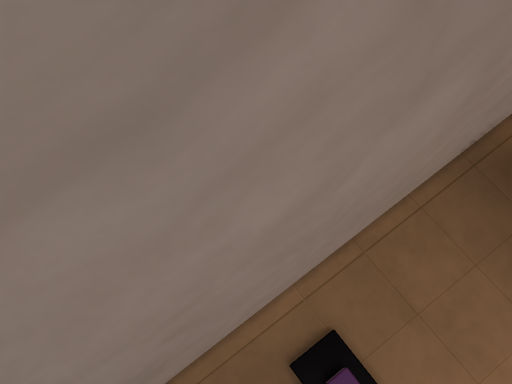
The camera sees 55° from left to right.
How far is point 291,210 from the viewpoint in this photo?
166.8cm

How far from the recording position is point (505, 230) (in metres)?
3.181

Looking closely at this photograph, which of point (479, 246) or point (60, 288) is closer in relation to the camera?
point (60, 288)

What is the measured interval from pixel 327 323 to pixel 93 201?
246.2 cm

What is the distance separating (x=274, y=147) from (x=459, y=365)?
7.903 feet

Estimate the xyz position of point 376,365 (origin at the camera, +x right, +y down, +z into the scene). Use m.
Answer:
(0.723, 1.041, 2.922)

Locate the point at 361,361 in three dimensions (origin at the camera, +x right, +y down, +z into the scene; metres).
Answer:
(0.636, 1.021, 2.934)

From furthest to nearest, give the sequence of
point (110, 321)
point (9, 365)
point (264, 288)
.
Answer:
point (264, 288) > point (110, 321) > point (9, 365)

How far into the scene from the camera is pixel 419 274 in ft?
10.185

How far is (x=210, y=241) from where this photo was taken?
1.366m

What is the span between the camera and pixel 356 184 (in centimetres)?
201.0

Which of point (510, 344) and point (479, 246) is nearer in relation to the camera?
point (510, 344)

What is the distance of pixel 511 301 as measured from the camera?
3.019 meters

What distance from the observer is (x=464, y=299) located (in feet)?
9.961

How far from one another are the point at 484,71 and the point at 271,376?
2.046 metres

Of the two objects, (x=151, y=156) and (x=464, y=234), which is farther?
(x=464, y=234)

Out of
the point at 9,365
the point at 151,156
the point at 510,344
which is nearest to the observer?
the point at 151,156

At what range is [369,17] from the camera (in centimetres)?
92.4

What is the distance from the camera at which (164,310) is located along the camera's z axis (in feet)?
5.336

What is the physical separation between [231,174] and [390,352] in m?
2.284

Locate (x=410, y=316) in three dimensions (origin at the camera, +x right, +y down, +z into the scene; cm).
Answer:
(95.6, 77.1, 301.4)

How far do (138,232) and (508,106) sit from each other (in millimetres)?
2852

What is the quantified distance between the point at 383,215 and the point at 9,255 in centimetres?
277.9
